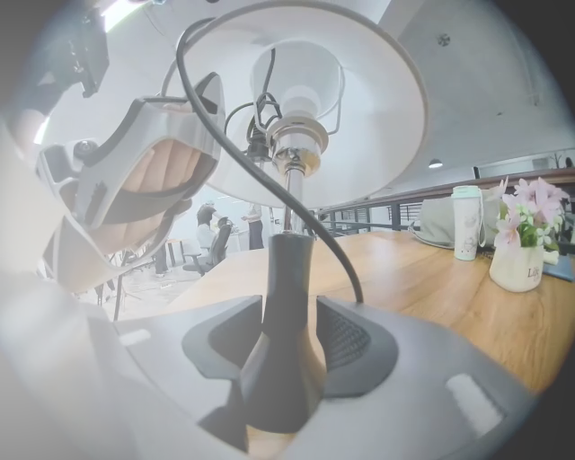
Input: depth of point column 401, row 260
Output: about 307 mm
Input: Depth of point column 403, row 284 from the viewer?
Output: about 208 mm
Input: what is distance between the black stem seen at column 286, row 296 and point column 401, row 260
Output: about 381 mm
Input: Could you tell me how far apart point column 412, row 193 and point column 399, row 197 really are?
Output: about 105 mm
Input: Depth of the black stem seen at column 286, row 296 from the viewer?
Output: about 93 mm
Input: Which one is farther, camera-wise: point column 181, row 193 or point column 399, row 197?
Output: point column 399, row 197
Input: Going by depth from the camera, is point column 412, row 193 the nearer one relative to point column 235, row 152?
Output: no
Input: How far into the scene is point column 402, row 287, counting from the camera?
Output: about 199 mm
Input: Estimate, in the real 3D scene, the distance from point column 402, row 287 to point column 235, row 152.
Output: about 317 mm
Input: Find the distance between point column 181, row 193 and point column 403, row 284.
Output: about 356 mm
